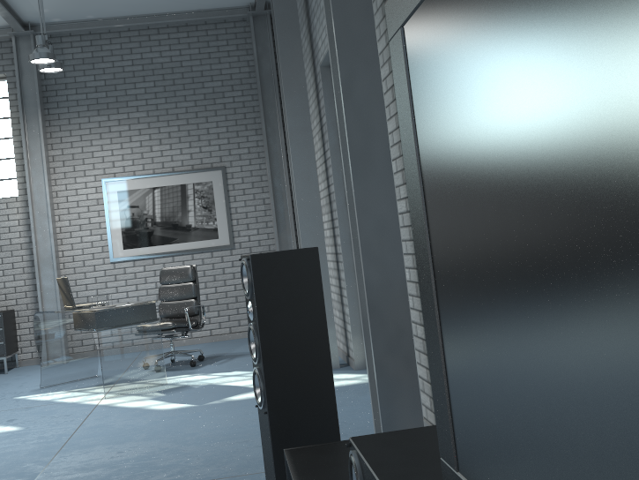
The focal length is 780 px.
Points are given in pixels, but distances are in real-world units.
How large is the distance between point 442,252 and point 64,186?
8911mm

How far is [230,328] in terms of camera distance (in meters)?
9.52

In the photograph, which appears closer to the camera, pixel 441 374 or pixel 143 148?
pixel 441 374

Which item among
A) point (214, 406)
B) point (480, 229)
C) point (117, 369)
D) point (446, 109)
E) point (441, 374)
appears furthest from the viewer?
point (117, 369)

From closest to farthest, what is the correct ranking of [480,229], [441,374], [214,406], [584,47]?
[584,47] < [480,229] < [441,374] < [214,406]

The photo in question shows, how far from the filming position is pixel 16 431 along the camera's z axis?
5.43 metres

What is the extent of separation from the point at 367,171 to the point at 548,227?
121 inches

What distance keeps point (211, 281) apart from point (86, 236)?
1.58 m

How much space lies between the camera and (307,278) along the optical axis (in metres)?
2.67

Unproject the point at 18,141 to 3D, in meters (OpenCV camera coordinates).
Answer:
(-3.62, -1.18, 9.25)

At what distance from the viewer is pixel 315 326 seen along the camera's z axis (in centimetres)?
268

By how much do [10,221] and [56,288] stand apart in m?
1.05

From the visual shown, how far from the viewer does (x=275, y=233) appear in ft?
30.5

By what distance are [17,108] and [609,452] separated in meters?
9.61

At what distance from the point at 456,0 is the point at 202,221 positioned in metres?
8.78

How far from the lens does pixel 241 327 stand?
9535 mm

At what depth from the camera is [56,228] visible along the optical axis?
9.29 meters

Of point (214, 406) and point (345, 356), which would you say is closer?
point (214, 406)

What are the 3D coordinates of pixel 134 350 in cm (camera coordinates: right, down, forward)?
(-154, 92, 653)

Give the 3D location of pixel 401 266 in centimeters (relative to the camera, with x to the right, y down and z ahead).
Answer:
(39, 13, 375)

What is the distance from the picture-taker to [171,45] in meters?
9.49

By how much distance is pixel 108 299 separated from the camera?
9.35 m

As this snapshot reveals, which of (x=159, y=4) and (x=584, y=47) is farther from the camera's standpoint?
(x=159, y=4)
